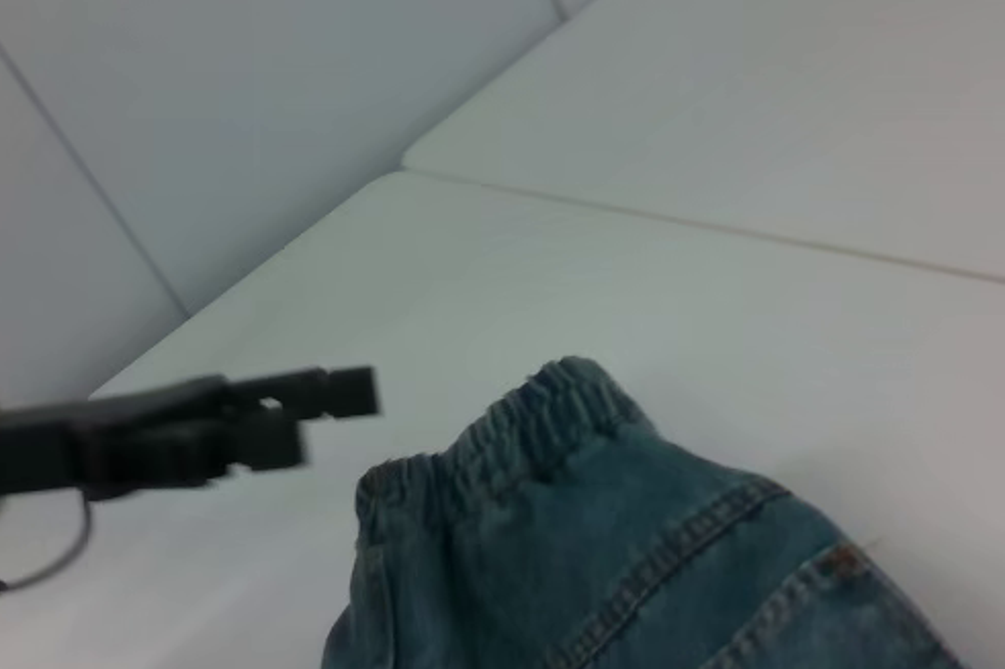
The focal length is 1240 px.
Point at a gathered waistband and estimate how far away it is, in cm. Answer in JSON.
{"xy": [525, 436], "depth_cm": 46.5}
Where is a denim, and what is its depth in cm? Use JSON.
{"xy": [584, 598], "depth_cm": 41.7}
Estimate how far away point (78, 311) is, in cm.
88.4
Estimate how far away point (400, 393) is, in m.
0.667
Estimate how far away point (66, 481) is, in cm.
42.6
